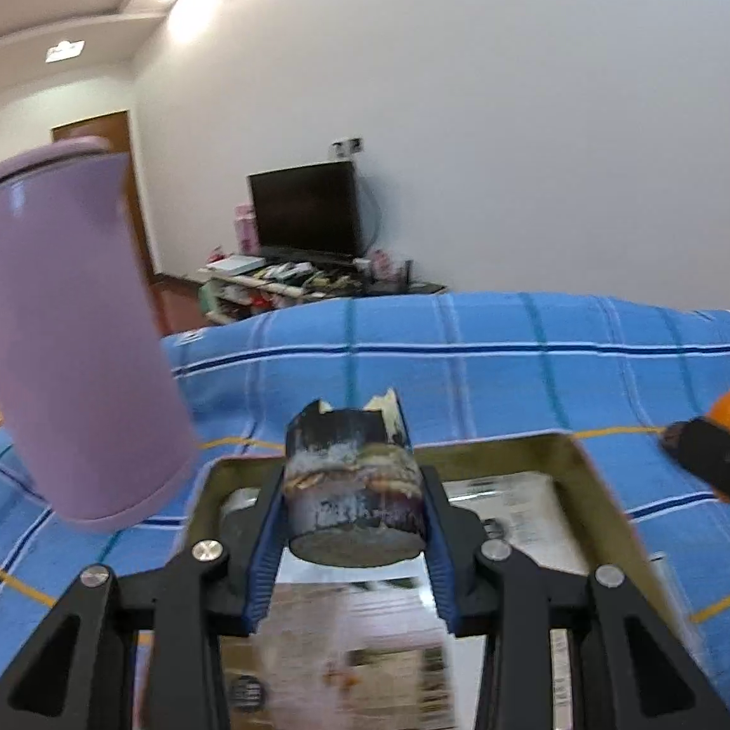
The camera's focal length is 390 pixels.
Which is safer from a crop that removes the bottom part of the photo, the TV or the tall lilac tumbler? Answer: The TV.
Suppose the TV and the tall lilac tumbler were aligned directly in front of the lens, one behind the other. Which would hide the other, the TV or the tall lilac tumbler? Answer: The tall lilac tumbler.
If the camera's far clipping plane were pulled steadily inward, which of the tall lilac tumbler or the TV would get clipped first? Answer: The TV.
